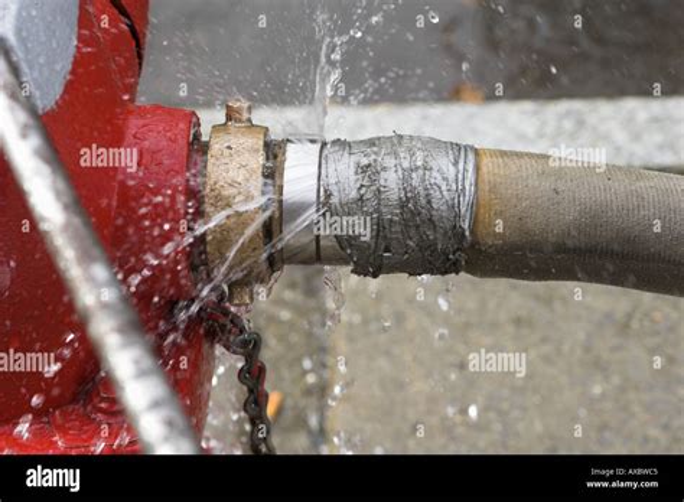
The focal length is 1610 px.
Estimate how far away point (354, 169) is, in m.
0.97
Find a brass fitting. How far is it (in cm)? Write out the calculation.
Pixel: (241, 204)
Opposite edges: (240, 101), (244, 305)
Size in the image = sqrt((244 - 240)**2 + (305 - 101)**2) = 204 px
Actual size ~ 12.2 cm
Depth = focal length * actual size / size in the image = 1610 * 12.2 / 204 = 96.3 cm
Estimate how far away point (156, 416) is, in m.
0.71
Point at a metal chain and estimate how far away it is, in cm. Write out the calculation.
Pixel: (247, 372)
Opposite edges: (225, 305), (272, 453)
Size in the image = sqrt((272 - 225)**2 + (453 - 305)**2) = 155 px
Actual size ~ 10.0 cm
Depth = focal length * actual size / size in the image = 1610 * 10.0 / 155 = 103.9 cm
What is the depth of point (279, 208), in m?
0.96
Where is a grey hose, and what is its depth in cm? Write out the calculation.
Pixel: (498, 214)
Opposite edges: (285, 199), (683, 234)
Size in the image = sqrt((683 - 285)**2 + (234 - 199)**2) = 400 px
Actual size ~ 24.0 cm
Depth = focal length * actual size / size in the image = 1610 * 24.0 / 400 = 96.6 cm
